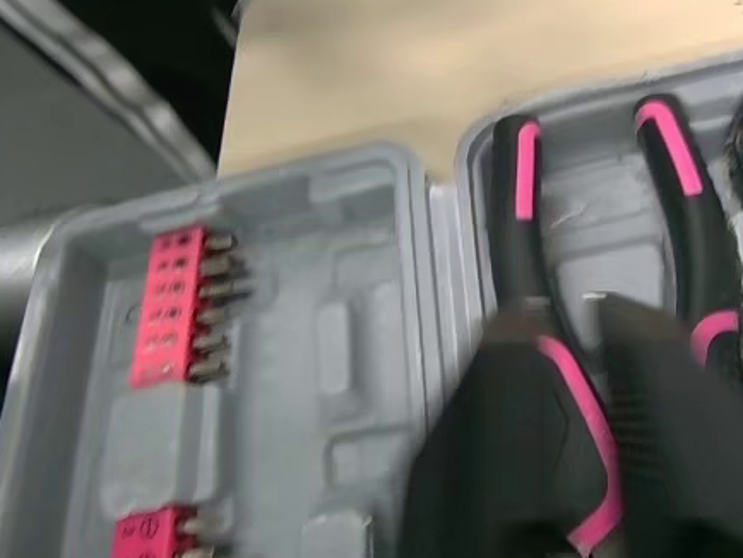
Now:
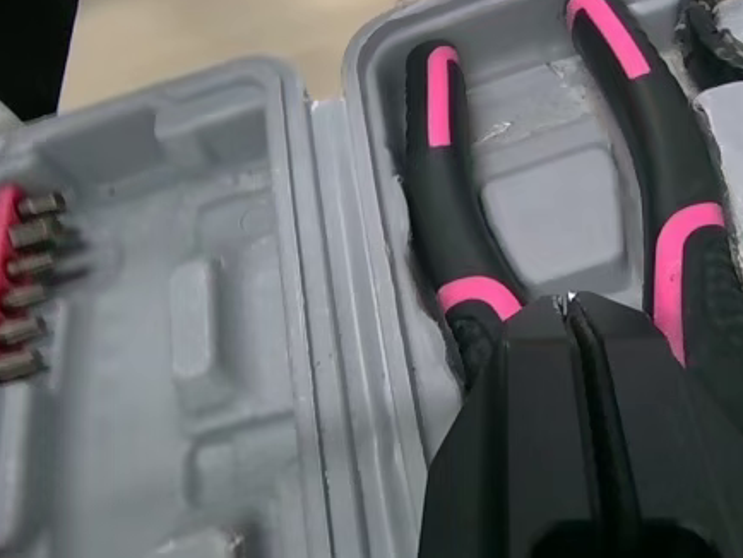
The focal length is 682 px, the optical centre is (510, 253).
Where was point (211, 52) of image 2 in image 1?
[344, 111]
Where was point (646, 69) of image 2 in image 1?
[698, 188]
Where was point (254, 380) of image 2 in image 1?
[377, 399]
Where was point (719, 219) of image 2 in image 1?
[736, 325]
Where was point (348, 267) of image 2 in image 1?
[452, 326]
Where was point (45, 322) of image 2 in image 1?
[226, 338]
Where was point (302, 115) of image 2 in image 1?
[423, 199]
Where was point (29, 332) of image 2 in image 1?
[216, 345]
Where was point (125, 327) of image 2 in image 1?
[282, 346]
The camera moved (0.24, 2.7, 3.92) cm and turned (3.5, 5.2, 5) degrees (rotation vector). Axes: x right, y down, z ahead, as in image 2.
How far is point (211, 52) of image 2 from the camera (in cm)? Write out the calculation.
Match in image 1: (344, 111)
Lens distortion: small
Corrected for the turn = (344, 111) rotated by (-3.5, -5.2, -5) degrees = (269, 169)
Shift in y = 169 − 52 = 117 px
Pixels from centre = 169 − 253 = -84 px
Depth = (focal length × move down − pixels from centre × move ahead) ÷ shift = (682 × 2.7 − (-84) × 3.92) ÷ 117 = (1841.4 − (-329.28)) ÷ 117 = 2170.68 ÷ 117 = 18.6 cm
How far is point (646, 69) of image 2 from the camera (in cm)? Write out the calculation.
Match in image 1: (698, 188)
Lens distortion: small
Corrected for the turn = (698, 188) rotated by (-3.5, -5.2, -5) degrees = (628, 218)
Shift in y = 218 − 69 = 149 px
Pixels from centre = 218 − 253 = -35 px
Depth = (focal length × move down − pixels from centre × move ahead) ÷ shift = (682 × 2.7 − (-35) × 3.92) ÷ 149 = (1841.4 − (-137.2)) ÷ 149 = 1978.6 ÷ 149 = 13.3 cm
